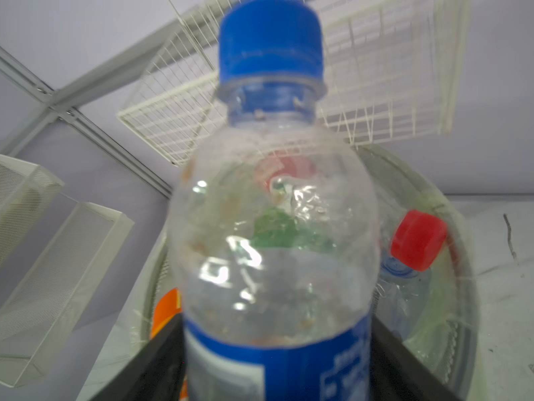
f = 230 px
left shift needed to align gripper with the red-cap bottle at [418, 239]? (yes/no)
No

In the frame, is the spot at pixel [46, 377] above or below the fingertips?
Below

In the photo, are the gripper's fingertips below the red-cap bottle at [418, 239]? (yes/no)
Yes

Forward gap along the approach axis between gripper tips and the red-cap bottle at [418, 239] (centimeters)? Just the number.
4.4

